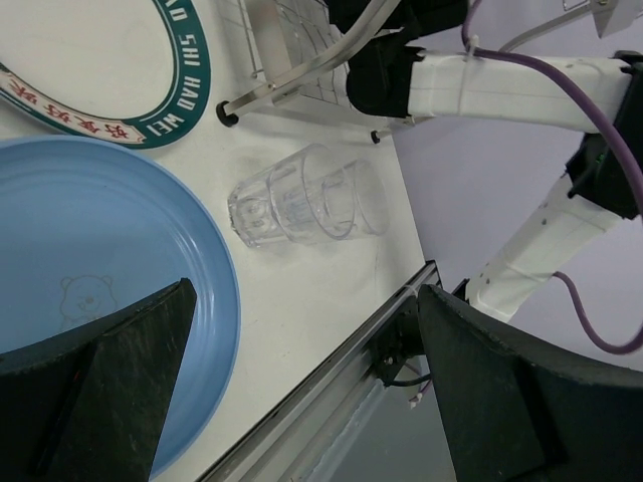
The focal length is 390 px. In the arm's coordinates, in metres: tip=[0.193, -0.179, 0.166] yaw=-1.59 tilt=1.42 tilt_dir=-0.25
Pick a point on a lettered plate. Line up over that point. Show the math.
Lettered plate: pixel (115, 70)
Where the gripper would land: (87, 330)
Error right in the image ≈ -0.028 m, after correcting for the viewing angle (in raw pixels, the point is right of the landing spot)
Error up in the image ≈ 0.180 m
Image right, in the arm's axes = (cos(yaw), sin(yaw)) = (cos(-1.59), sin(-1.59)) = (-0.019, -1.000)
Image up, in the arm's axes = (-sin(yaw), cos(yaw)) = (1.000, -0.019)
Move = error right * image right + error up * image up = -0.028 * (-0.019, -1.000) + 0.180 * (1.000, -0.019) = (0.181, 0.025) m
New position = tip + move = (0.193, -0.179) + (0.181, 0.025) = (0.374, -0.154) m
Length of the move = sqrt(0.181^2 + 0.025^2) = 0.183 m
Lined up to begin with (within 0.02 m)? 0.183 >= 0.02, so no
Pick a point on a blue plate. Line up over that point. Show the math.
Blue plate: pixel (103, 228)
Where the gripper would land: (87, 330)
Error right in the image ≈ -0.007 m, after correcting for the viewing angle (in raw pixels, the point is right of the landing spot)
Error up in the image ≈ 0.063 m
Image right, in the arm's axes = (cos(yaw), sin(yaw)) = (cos(-1.59), sin(-1.59)) = (-0.019, -1.000)
Image up, in the arm's axes = (-sin(yaw), cos(yaw)) = (1.000, -0.019)
Move = error right * image right + error up * image up = -0.007 * (-0.019, -1.000) + 0.063 * (1.000, -0.019) = (0.063, 0.006) m
New position = tip + move = (0.193, -0.179) + (0.063, 0.006) = (0.256, -0.173) m
Length of the move = sqrt(0.063^2 + 0.006^2) = 0.063 m
Lined up to begin with (within 0.02 m)? 0.063 >= 0.02, so no
